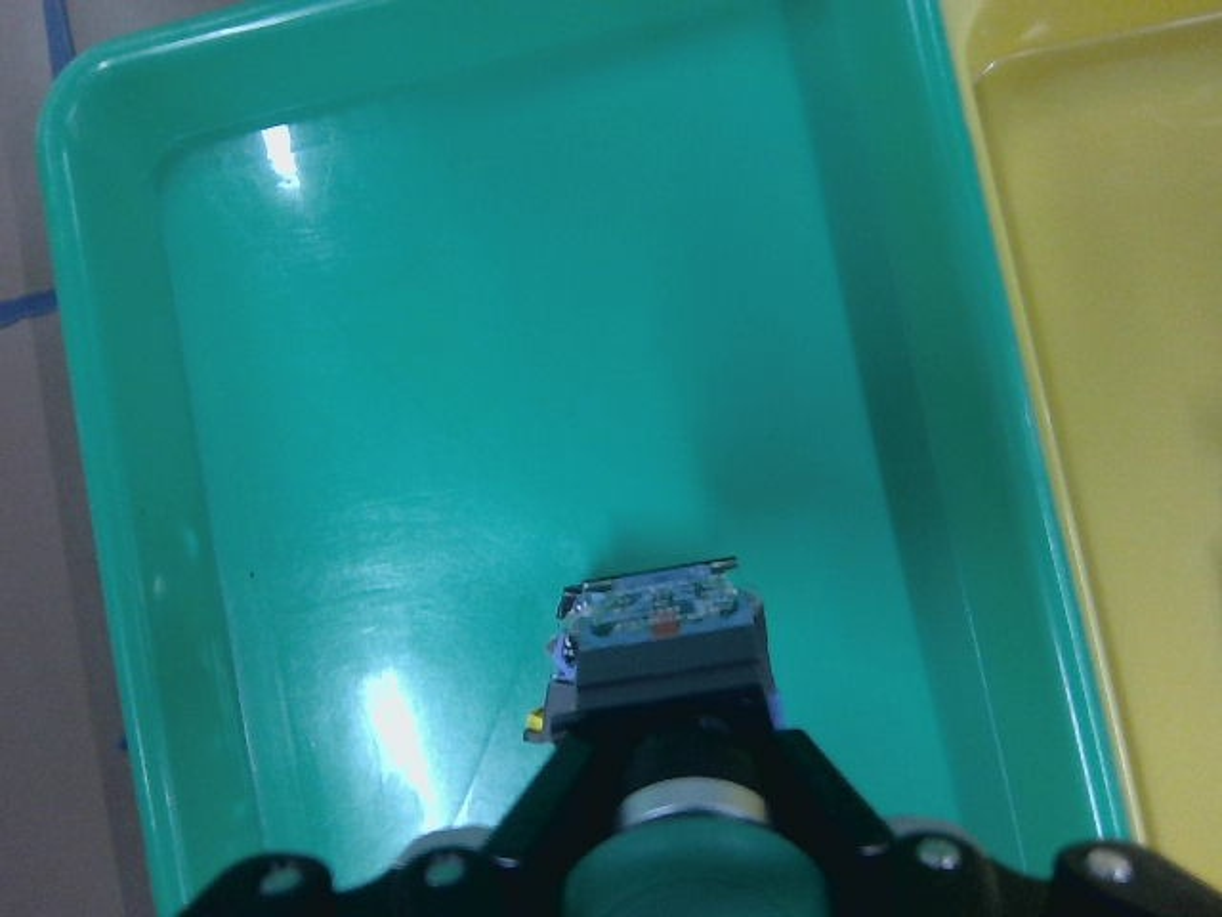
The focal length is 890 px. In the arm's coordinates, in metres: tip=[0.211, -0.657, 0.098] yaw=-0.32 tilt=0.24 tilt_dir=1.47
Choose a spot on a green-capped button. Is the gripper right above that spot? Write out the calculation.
Green-capped button: at (661, 642)
Where the gripper would land: (676, 700)
Offset right in the picture ≈ -0.003 m
Offset up in the picture ≈ 0.024 m
Picture right, in the arm's axes = (cos(yaw), sin(yaw)) = (cos(-0.32), sin(-0.32)) = (0.949, -0.315)
Picture up, in the arm's axes = (-sin(yaw), cos(yaw)) = (0.315, 0.949)
Move = offset right × picture right + offset up × picture up = -0.003 × (0.949, -0.315) + 0.024 × (0.315, 0.949) = (0.005, 0.024) m
New position = tip + move = (0.211, -0.657) + (0.005, 0.024) = (0.216, -0.633) m
Distance to move = √(0.005² + 0.024²) = 0.025 m
Lined up (within 0.02 m)? 0.025 ≥ 0.02, so no
